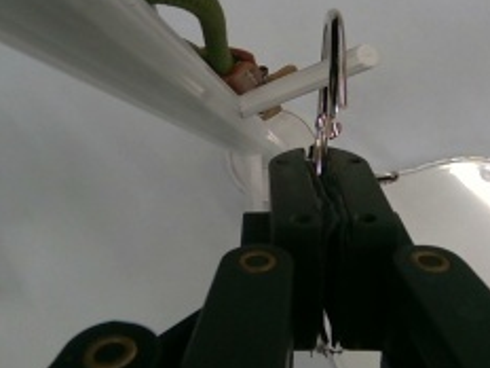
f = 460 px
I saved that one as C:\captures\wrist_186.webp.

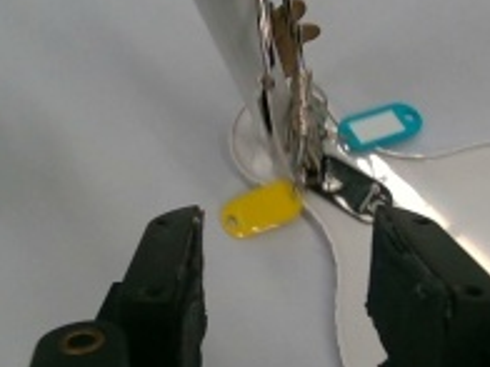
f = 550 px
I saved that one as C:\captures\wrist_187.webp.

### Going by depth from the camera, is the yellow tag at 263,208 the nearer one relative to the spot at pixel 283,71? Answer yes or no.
No

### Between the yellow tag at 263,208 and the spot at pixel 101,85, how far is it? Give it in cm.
Approximately 13.3 centimetres

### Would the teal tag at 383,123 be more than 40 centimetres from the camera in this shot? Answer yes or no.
No

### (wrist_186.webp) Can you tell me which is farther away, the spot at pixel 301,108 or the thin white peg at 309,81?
The spot at pixel 301,108

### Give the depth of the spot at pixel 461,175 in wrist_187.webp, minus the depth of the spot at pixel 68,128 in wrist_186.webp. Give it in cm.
-5.3 centimetres

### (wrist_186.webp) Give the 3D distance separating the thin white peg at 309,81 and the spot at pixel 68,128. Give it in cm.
Approximately 24.9 centimetres

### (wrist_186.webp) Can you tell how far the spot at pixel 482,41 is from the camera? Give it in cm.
Approximately 26.5 centimetres

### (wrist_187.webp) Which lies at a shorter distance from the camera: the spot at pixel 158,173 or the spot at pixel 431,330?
The spot at pixel 431,330

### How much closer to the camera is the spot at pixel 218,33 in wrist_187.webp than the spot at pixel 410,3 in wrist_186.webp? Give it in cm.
9.6 centimetres

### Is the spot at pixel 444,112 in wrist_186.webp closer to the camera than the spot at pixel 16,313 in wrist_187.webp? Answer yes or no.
Yes

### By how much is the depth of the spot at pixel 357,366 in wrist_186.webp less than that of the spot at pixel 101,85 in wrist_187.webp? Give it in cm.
7.4 centimetres

